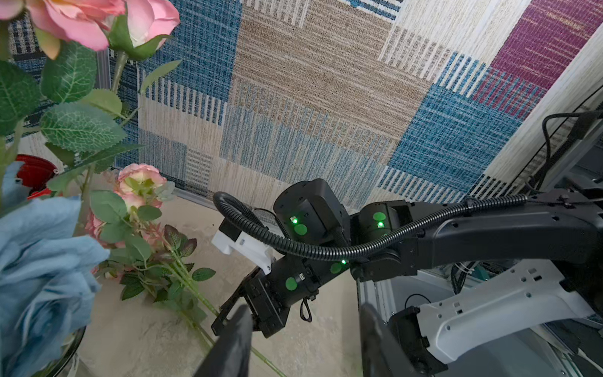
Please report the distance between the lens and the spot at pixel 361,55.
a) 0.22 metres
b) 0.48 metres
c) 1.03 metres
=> b) 0.48 metres
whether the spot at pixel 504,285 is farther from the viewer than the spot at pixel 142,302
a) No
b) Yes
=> a) No
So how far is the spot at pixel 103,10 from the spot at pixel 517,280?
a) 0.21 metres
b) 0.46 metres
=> b) 0.46 metres
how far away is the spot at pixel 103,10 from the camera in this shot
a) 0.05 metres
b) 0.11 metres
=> b) 0.11 metres
